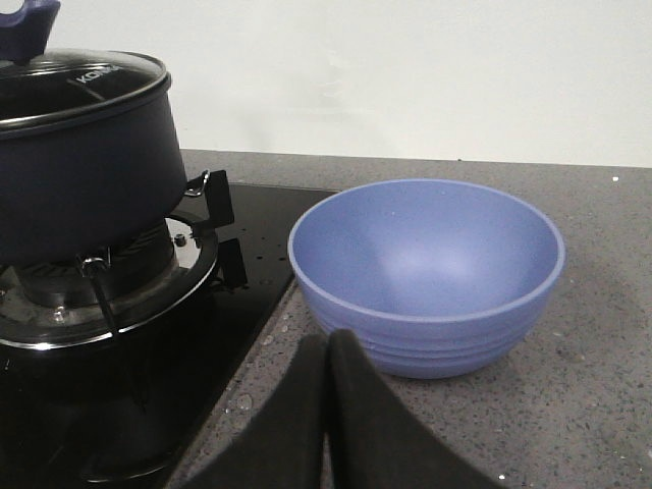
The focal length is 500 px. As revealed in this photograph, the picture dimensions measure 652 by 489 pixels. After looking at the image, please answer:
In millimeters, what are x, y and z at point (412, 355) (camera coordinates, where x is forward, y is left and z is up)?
(222, -37, -54)

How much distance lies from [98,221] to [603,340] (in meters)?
0.306

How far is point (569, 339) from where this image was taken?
0.985 feet

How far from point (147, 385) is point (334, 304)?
0.442ft

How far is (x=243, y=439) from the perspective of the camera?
0.073 m

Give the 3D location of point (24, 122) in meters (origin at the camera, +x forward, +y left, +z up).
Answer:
(0.251, 0.152, 0.055)

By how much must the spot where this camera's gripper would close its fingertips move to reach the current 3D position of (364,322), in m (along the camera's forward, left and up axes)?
(0.103, -0.014, -0.007)

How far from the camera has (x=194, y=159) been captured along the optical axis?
602mm

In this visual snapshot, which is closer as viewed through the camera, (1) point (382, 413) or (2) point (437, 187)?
(1) point (382, 413)

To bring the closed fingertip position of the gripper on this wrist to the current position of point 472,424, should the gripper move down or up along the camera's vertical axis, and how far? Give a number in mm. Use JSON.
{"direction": "down", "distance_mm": 64}

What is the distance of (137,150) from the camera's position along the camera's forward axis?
0.980ft

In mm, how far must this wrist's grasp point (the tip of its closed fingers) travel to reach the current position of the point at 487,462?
159

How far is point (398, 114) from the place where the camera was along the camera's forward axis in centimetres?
56.1

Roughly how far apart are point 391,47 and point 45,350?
0.420 m

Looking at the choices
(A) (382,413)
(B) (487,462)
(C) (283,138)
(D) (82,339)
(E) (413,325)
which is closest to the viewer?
(A) (382,413)

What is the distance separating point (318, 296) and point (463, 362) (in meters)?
0.074

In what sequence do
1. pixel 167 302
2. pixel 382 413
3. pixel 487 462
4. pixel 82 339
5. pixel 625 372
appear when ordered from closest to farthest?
pixel 382 413 → pixel 487 462 → pixel 625 372 → pixel 82 339 → pixel 167 302

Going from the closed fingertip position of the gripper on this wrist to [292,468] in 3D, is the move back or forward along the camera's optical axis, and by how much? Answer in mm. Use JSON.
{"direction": "back", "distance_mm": 53}

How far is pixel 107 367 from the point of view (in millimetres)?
304

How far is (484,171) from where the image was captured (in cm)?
51.2

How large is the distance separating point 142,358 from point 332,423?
0.816 feet

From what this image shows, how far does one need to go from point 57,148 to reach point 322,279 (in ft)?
0.549

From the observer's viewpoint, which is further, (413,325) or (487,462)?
(487,462)

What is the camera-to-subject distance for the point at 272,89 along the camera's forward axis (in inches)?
23.13

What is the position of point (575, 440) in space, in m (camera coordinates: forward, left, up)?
(0.242, -0.118, -0.100)

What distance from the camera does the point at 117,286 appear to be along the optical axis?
0.342 m

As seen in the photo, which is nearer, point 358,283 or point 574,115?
point 358,283
